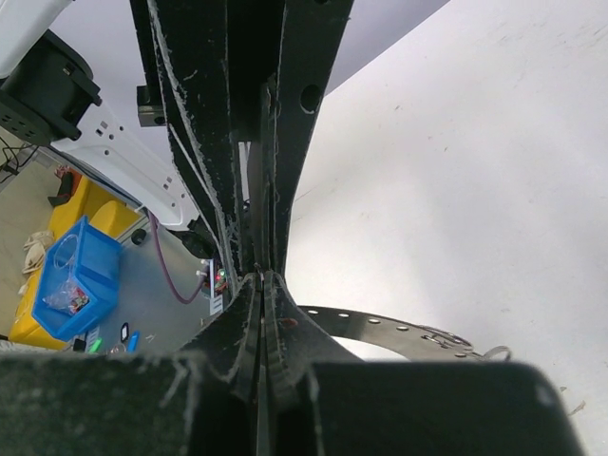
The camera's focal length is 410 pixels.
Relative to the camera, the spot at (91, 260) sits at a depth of 85 cm.
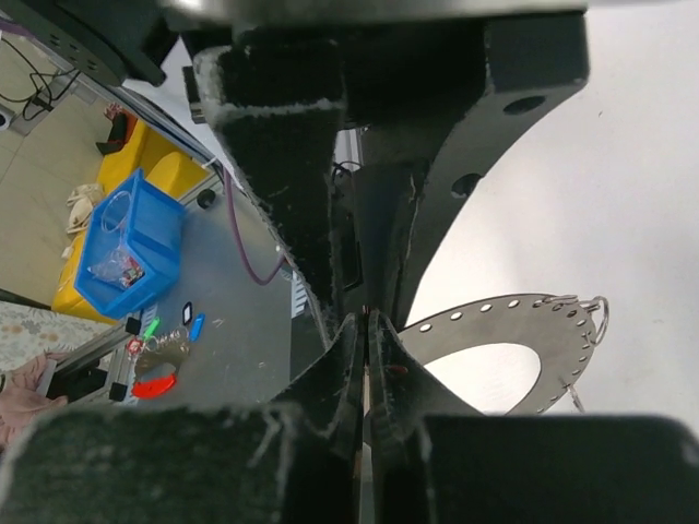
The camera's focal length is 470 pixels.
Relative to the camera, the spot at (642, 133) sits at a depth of 43 cm.
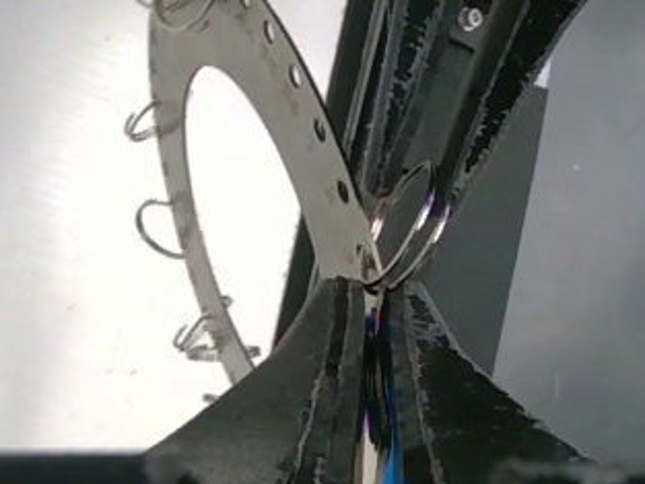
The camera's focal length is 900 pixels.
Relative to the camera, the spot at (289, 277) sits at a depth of 47 cm.
